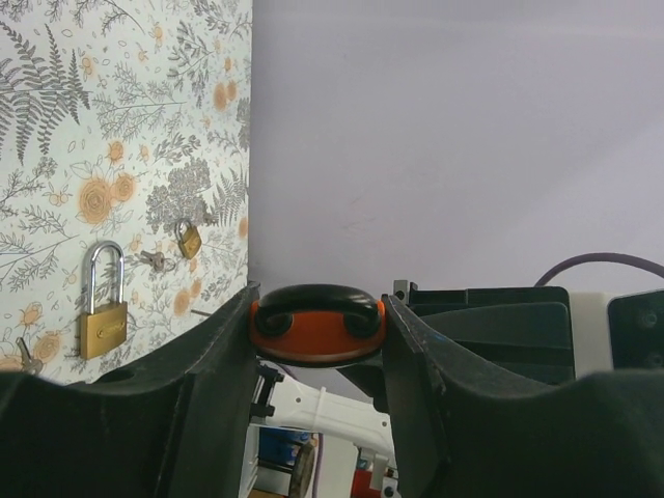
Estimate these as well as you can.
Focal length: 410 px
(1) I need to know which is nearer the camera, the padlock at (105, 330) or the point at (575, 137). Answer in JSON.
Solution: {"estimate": "padlock at (105, 330)"}
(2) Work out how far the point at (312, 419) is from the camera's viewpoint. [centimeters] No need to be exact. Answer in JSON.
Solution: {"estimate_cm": 54}
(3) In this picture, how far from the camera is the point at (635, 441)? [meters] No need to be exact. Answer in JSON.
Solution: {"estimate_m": 0.03}
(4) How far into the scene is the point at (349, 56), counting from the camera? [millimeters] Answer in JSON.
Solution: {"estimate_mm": 680}
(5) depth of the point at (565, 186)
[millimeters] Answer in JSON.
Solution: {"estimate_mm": 657}
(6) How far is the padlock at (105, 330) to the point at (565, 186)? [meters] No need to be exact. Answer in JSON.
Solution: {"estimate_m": 0.69}
